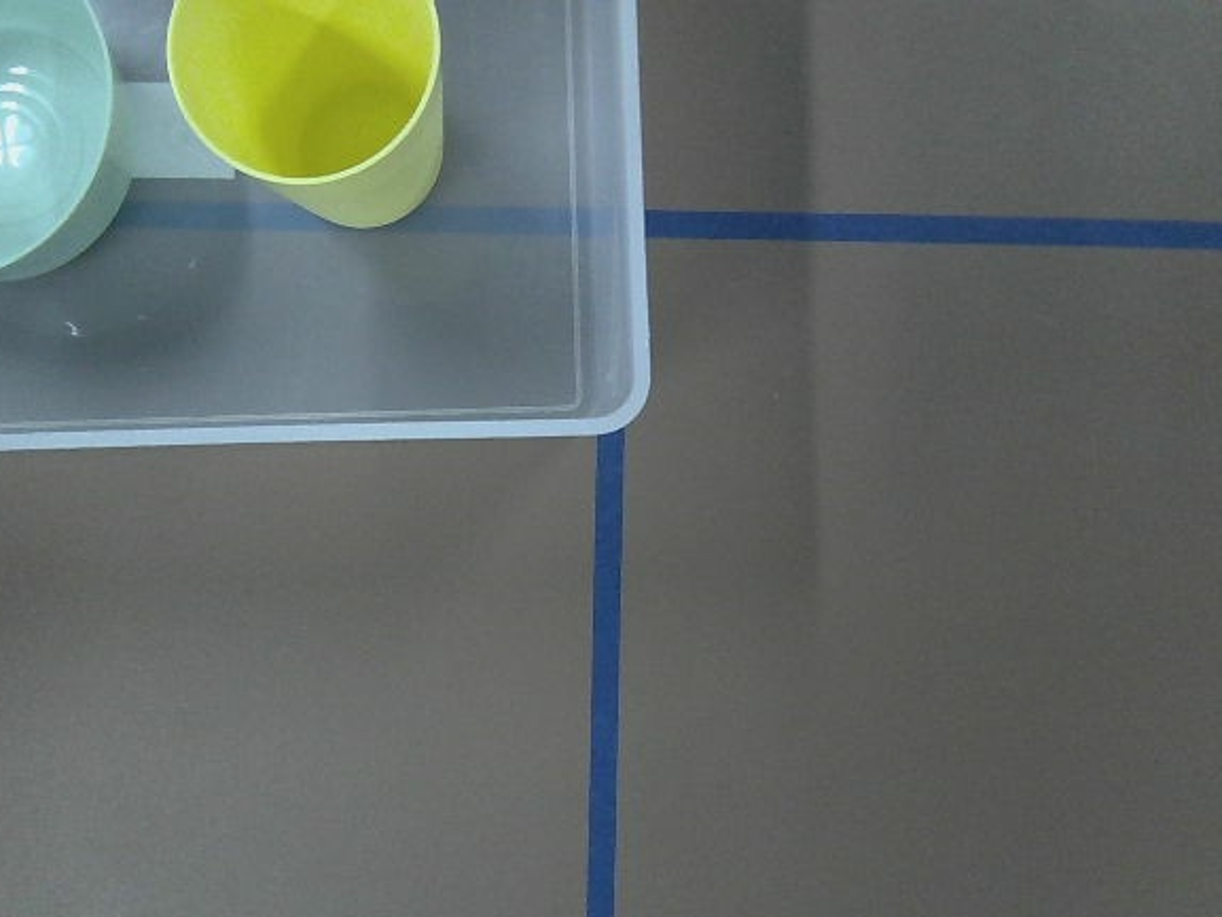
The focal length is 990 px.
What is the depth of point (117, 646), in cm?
35.8
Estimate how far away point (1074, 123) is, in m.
0.352
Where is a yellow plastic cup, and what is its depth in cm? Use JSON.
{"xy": [312, 94], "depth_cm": 34.6}
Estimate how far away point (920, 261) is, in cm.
35.4
